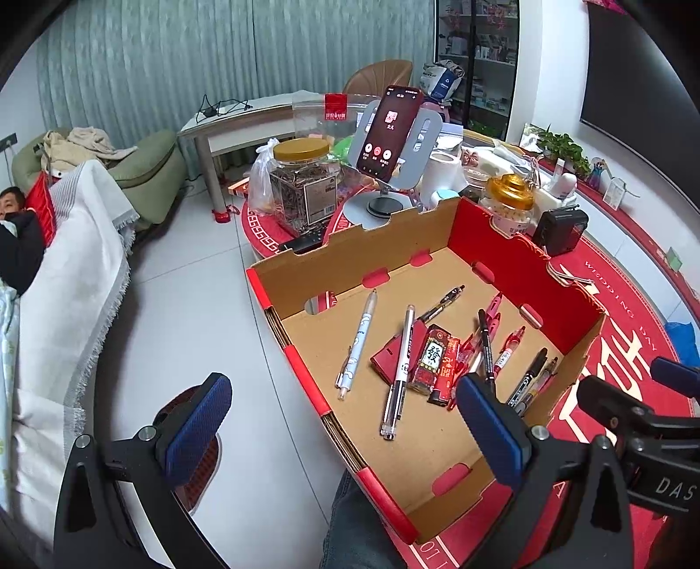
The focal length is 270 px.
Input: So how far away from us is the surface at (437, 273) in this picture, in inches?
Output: 13.6 inches.
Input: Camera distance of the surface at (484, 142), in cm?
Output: It's roughly 52.5 centimetres from the lens.
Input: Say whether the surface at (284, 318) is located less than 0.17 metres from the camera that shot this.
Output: Nope.
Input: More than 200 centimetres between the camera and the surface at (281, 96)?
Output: Nope.
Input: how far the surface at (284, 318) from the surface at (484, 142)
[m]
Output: That's roughly 0.634 metres.
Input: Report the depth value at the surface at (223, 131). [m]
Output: Approximately 0.941 metres.
